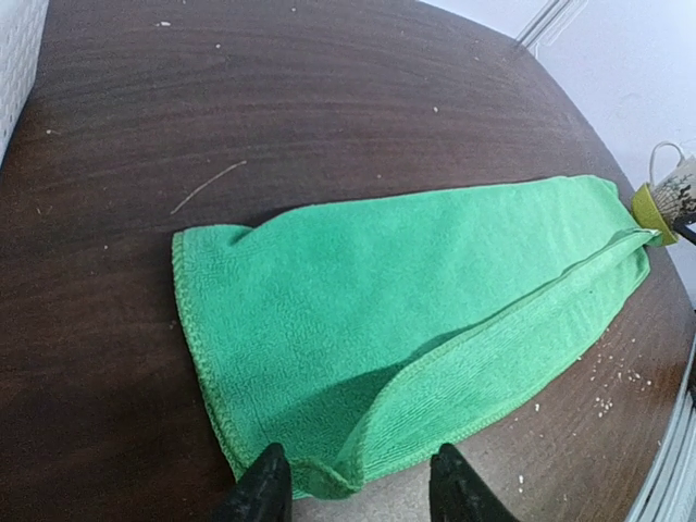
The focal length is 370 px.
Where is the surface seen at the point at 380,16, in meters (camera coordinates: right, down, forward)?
(0.028, -0.314, 0.376)

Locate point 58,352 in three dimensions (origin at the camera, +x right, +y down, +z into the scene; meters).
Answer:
(-0.124, 0.033, 0.114)

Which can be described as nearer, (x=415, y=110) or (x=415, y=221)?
(x=415, y=221)

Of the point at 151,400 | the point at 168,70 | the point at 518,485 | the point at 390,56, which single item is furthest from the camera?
the point at 390,56

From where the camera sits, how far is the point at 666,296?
1.394 ft

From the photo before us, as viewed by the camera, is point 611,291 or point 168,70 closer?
point 168,70

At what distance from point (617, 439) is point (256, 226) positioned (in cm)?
32.8

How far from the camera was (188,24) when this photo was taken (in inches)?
9.09

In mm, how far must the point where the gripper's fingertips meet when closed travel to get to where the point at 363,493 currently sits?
71

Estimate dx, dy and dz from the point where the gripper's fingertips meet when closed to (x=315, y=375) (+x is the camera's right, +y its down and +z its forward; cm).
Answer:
(-1.9, -0.8, 6.1)

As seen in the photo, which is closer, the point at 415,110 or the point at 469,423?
the point at 469,423

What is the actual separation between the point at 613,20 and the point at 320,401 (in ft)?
2.98

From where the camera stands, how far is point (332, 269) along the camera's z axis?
7.03 inches

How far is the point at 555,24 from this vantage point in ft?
2.09

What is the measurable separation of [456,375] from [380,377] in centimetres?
4.5

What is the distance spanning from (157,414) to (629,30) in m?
0.95

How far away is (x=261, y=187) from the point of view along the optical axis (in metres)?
0.19

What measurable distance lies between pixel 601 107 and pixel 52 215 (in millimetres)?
901

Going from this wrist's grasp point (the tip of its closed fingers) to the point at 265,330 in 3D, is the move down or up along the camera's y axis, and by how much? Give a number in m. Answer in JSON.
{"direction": "up", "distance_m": 0.028}

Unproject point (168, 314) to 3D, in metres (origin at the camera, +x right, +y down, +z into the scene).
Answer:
(-0.082, 0.019, 0.144)

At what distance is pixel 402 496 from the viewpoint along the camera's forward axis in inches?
5.99

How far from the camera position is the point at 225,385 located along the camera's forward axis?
13.6 cm

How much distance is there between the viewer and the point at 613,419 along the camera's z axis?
24.6cm

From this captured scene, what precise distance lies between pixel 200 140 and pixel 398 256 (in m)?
0.13

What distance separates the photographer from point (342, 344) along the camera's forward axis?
0.17 meters

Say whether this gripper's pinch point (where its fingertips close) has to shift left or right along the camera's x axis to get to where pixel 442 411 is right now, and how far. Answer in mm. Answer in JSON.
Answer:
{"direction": "right", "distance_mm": 42}

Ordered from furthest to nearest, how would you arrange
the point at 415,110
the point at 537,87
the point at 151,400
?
the point at 537,87
the point at 415,110
the point at 151,400
